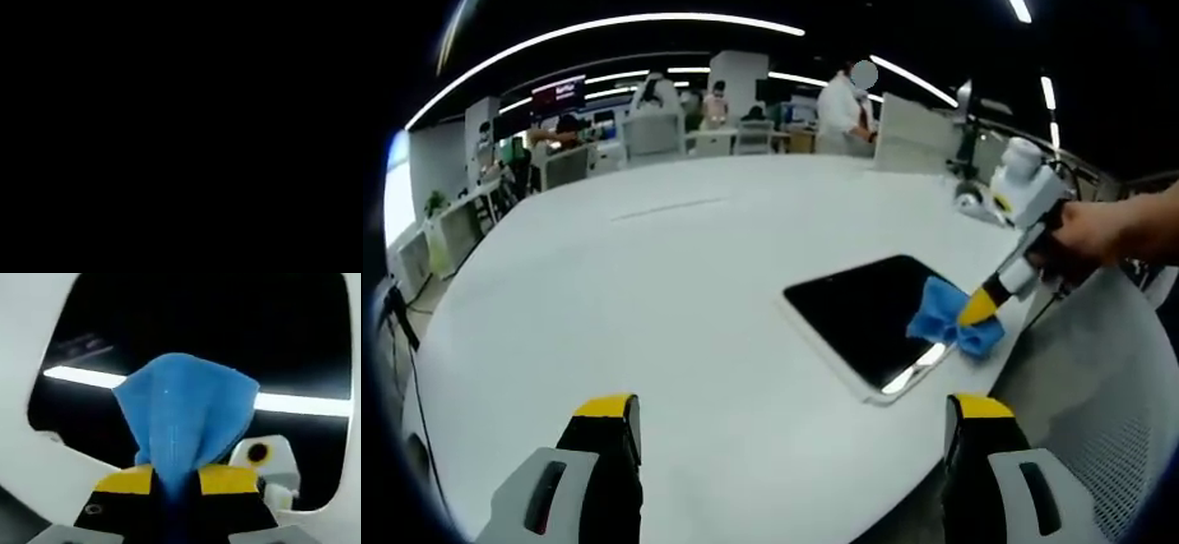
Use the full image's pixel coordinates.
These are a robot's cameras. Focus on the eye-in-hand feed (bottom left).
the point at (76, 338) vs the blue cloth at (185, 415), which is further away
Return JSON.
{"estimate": "point at (76, 338)"}

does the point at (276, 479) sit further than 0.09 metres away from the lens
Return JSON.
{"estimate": true}

